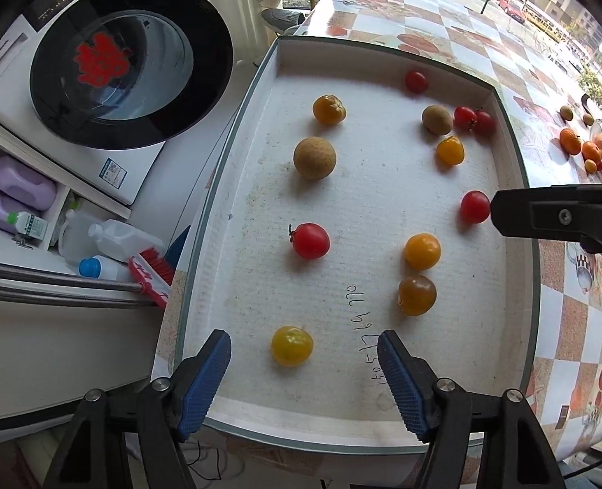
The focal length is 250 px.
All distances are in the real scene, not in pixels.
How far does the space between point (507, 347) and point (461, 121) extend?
0.184 metres

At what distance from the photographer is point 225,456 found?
56.5 cm

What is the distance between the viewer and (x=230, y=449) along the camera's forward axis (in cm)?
12.8

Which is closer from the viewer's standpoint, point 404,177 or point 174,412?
point 174,412

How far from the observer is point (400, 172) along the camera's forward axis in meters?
0.163

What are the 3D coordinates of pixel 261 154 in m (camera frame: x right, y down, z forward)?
(-0.028, -0.065, 0.173)

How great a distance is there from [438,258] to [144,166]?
3.085ft

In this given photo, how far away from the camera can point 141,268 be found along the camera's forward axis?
52.7 cm

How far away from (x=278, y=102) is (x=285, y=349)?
0.607ft

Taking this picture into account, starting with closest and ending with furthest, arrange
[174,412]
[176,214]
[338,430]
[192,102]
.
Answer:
1. [174,412]
2. [338,430]
3. [192,102]
4. [176,214]

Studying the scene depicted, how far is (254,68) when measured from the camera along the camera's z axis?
941mm

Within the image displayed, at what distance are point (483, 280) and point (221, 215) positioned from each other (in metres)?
0.180

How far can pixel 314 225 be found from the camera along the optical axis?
141 mm

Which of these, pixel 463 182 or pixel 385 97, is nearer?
pixel 463 182

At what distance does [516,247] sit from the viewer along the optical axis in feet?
0.446

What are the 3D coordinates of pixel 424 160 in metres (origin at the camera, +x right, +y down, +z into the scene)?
(0.091, -0.064, 0.166)

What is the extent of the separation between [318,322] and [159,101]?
663 millimetres

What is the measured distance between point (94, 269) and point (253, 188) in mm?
609

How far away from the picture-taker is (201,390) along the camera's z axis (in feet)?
0.244

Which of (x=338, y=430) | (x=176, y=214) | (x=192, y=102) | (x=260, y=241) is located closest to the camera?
(x=338, y=430)

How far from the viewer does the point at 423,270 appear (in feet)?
0.476

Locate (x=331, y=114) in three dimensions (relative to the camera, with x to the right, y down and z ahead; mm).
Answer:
(21, -92, 162)

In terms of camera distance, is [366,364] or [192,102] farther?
[192,102]
